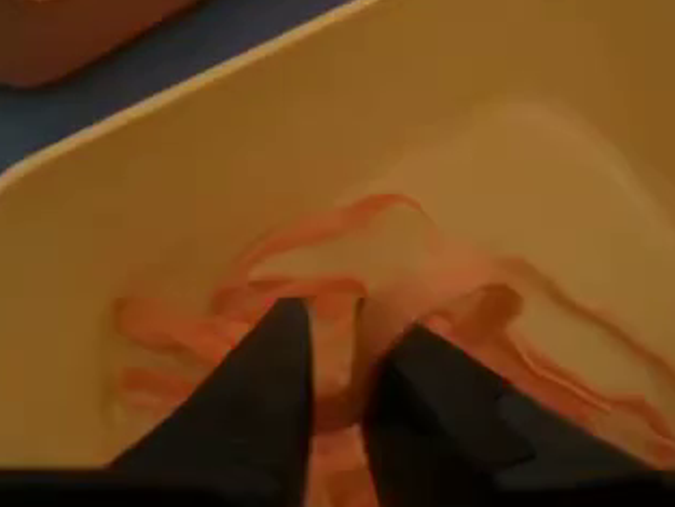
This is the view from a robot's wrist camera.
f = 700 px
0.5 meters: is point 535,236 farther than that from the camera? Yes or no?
no
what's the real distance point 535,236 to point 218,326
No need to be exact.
0.10 meters
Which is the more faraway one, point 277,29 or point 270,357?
point 277,29
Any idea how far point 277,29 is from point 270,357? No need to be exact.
0.18 meters
